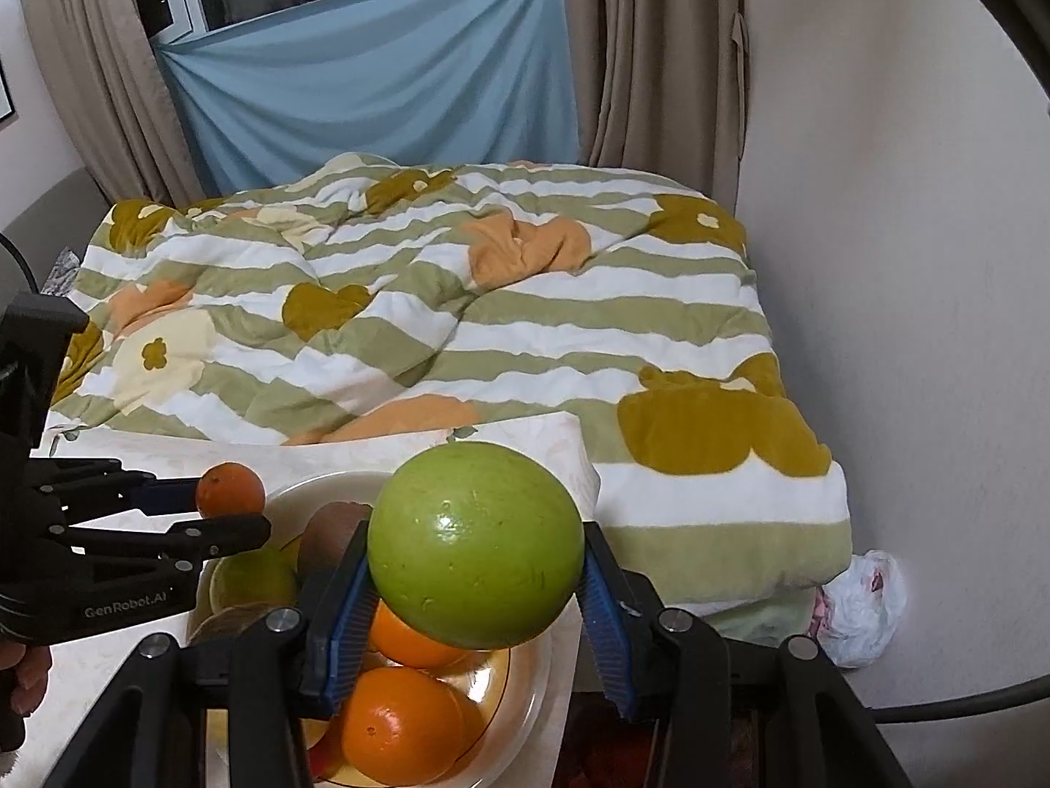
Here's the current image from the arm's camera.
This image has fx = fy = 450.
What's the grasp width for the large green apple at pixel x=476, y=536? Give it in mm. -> 50 mm
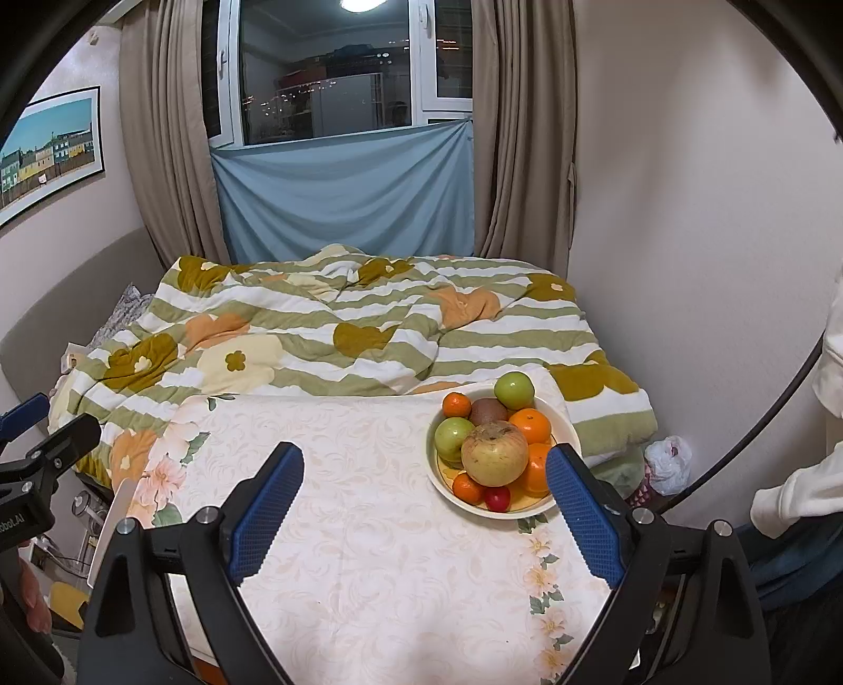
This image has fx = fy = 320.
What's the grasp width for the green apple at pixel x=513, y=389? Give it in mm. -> 51 mm
